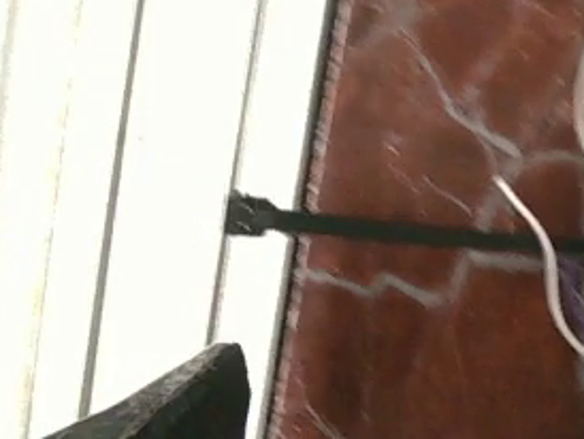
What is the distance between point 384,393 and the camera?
22.8cm

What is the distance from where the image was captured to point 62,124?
22.7 cm

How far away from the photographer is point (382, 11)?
223mm

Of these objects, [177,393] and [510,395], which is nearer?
[177,393]

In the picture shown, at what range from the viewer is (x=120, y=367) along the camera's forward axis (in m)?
0.231

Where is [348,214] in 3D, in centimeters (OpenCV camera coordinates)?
(1.5, -0.1, 22.6)

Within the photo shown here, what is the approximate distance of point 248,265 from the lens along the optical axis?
0.748 ft

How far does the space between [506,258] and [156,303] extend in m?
0.095

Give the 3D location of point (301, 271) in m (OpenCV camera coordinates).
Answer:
(0.003, 0.014, 0.227)

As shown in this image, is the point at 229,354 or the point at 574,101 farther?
the point at 574,101

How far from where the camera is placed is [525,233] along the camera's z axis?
0.224m

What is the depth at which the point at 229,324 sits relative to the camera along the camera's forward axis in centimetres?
22.9

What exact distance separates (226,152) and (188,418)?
12.5 centimetres

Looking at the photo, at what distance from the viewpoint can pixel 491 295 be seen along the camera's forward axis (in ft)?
0.740

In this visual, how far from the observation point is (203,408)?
0.113 metres

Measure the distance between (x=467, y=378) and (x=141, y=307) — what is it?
0.295 ft

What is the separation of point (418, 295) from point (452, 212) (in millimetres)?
25

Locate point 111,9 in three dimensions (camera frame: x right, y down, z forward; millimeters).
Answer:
(-45, -53, 225)

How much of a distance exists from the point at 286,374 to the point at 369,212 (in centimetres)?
4.9
